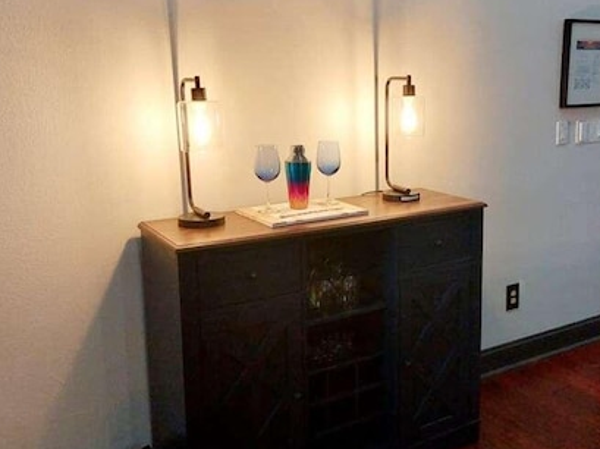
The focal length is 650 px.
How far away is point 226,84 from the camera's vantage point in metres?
2.21

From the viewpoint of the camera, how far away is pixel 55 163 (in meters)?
2.02

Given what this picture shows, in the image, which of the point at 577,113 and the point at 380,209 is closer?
the point at 380,209

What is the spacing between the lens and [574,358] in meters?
3.14

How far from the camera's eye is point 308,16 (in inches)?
91.3

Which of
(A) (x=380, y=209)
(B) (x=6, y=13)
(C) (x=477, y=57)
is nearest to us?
(B) (x=6, y=13)

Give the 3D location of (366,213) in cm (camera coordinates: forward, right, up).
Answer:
(214, 22, 4)

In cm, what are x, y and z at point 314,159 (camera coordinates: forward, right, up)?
(242, 6, 25)

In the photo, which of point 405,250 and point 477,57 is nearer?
point 405,250

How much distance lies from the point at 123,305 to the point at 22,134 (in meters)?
0.62

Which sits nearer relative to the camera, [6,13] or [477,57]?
[6,13]

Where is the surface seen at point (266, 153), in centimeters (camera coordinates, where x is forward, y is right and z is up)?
(210, -11, 23)

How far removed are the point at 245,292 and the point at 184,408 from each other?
371 mm

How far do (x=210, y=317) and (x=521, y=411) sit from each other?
151 centimetres

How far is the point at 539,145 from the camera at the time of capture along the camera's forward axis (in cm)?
297

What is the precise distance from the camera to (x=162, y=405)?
215 centimetres

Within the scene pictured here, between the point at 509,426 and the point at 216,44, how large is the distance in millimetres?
1849

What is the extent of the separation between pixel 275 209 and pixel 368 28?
82cm

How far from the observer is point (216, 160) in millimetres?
2251

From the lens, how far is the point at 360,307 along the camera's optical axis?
2210 mm

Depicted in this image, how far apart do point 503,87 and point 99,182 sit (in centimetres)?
177

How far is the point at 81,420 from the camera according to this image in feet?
7.16

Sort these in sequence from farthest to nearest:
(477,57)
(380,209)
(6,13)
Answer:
(477,57), (380,209), (6,13)
